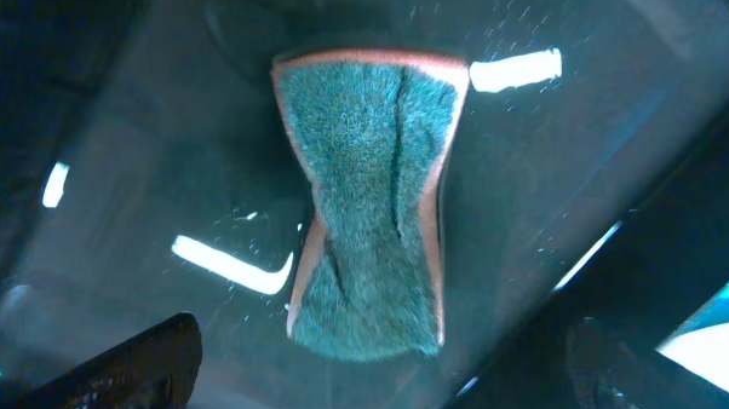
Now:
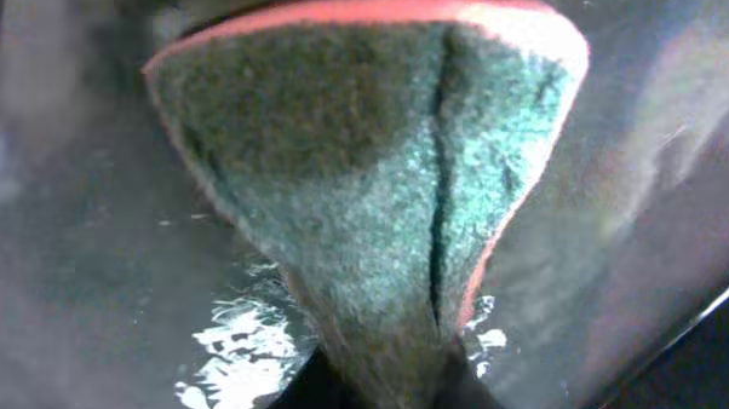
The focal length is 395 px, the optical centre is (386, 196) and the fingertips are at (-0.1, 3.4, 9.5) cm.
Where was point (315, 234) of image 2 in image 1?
[339, 150]
